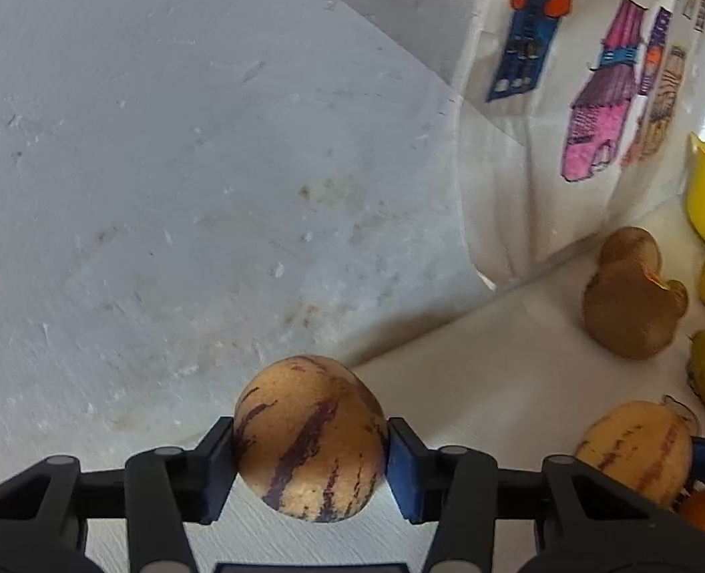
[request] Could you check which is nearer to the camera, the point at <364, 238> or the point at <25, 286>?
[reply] point at <25, 286>
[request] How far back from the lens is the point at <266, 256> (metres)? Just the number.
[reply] 0.148
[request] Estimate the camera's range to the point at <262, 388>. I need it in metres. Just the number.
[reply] 0.133
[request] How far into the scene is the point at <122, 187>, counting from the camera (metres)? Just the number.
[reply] 0.104
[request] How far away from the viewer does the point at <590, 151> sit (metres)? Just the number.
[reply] 0.252
